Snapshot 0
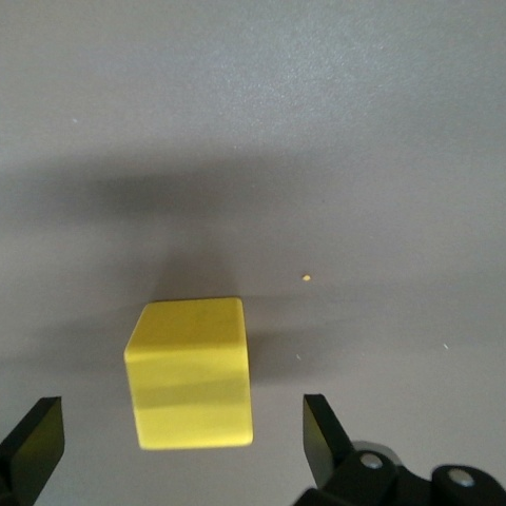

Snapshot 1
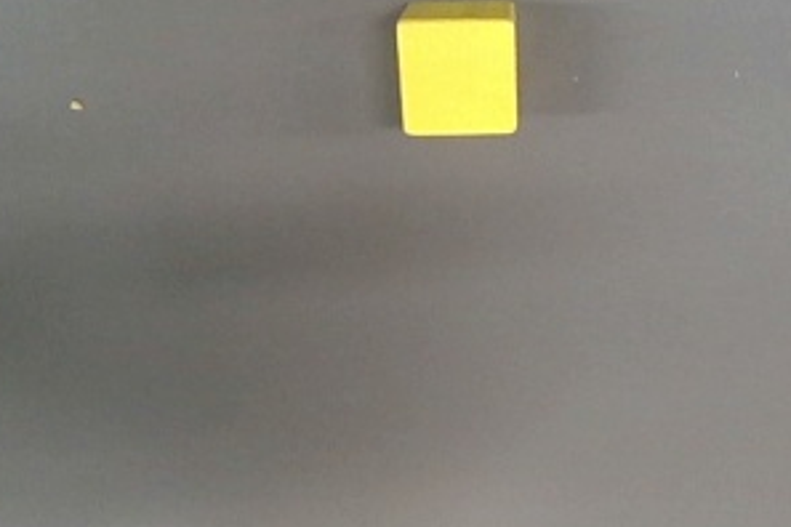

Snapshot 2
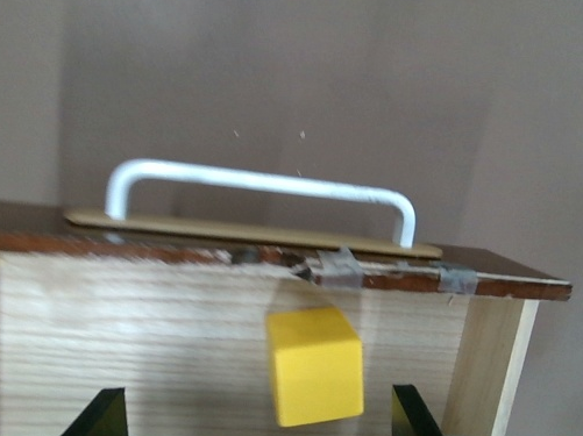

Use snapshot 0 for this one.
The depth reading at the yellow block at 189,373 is 16.7 centimetres.
